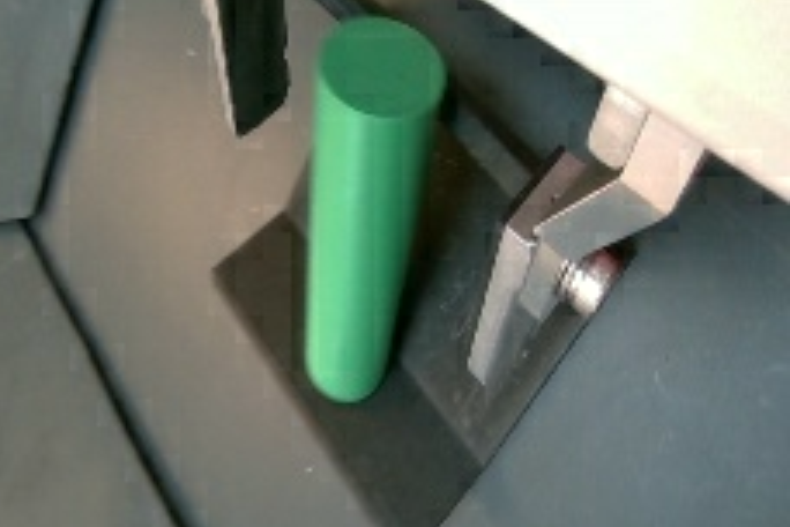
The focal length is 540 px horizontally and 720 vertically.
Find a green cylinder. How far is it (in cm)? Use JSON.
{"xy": [379, 81], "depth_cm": 13.2}
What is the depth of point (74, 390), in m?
0.329
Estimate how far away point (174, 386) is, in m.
0.304
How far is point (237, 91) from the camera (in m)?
0.157
